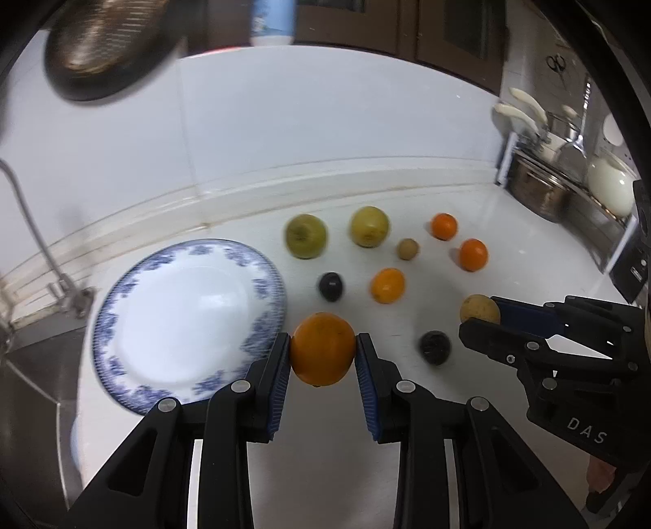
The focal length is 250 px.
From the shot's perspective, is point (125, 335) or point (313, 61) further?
point (313, 61)

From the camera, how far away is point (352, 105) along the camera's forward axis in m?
0.305

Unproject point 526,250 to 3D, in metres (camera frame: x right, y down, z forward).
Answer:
(0.352, -0.044, 0.323)

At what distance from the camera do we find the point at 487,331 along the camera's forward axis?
0.378ft

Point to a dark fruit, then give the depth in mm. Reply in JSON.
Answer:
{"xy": [435, 346], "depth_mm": 180}

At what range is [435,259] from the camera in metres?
0.293

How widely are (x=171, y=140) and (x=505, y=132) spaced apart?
73.4 cm

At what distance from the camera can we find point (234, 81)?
0.735 feet

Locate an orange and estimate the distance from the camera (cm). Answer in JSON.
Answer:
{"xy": [322, 349], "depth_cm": 10.2}

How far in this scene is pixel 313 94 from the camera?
0.902 ft

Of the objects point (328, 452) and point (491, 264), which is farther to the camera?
point (491, 264)

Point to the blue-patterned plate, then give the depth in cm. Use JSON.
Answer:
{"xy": [134, 309], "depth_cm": 21.3}

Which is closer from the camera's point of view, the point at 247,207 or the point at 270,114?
the point at 270,114

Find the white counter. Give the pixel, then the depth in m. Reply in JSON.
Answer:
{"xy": [509, 252], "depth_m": 0.314}

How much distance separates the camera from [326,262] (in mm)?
280

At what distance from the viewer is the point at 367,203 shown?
1.267 ft

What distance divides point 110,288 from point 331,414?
30.5cm

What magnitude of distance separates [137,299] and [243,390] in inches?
9.18

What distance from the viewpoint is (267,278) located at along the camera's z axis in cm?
24.3

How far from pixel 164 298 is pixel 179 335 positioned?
56 mm

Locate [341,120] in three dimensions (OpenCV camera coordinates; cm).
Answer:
(2.9, -23.0, 31.7)
